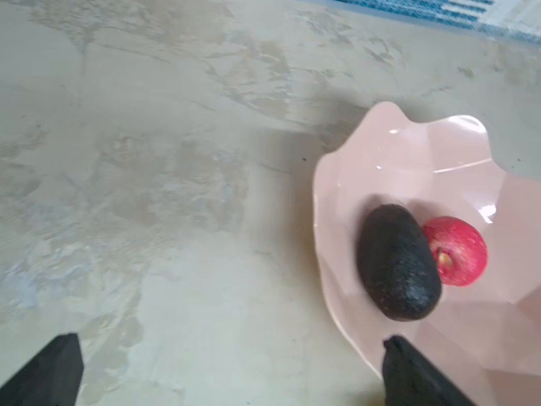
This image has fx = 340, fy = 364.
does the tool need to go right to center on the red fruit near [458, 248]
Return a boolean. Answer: true
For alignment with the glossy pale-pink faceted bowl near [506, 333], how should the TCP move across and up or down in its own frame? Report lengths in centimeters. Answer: Go 23.5 centimeters right and 16.4 centimeters down.
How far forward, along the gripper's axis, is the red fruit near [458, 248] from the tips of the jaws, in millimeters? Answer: 159 millimeters from the fingertips.
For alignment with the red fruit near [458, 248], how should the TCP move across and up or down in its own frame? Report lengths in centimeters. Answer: The gripper should go 19.1 centimeters right and 10.0 centimeters down.
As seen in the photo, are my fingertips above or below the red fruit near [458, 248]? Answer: The fingertips appear below the red fruit near [458, 248] in the photo.
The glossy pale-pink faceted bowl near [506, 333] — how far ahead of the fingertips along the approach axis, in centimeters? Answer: Still 13.4 centimeters.
